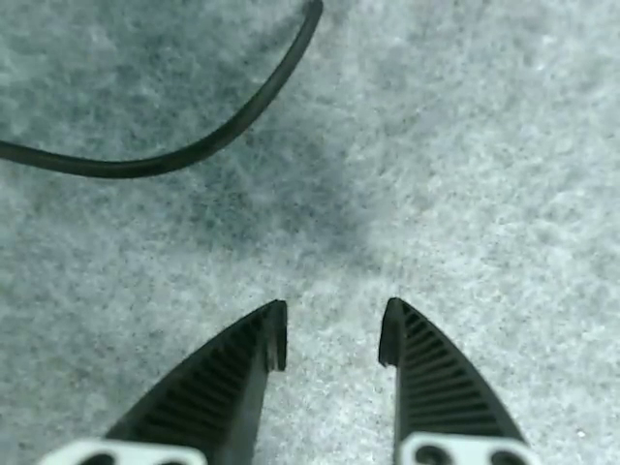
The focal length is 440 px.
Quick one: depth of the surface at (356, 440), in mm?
About 152 millimetres
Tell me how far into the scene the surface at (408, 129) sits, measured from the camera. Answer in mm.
About 138 millimetres
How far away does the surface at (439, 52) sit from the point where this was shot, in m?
About 0.135 metres
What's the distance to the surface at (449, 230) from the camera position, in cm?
About 14.3 centimetres
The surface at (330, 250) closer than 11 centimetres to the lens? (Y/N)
N
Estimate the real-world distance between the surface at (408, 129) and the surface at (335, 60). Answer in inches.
About 1.2 inches
